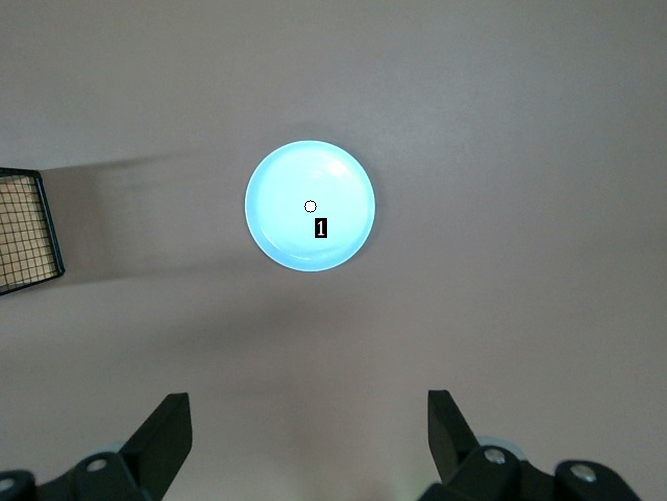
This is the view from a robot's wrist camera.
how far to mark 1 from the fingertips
445 millimeters
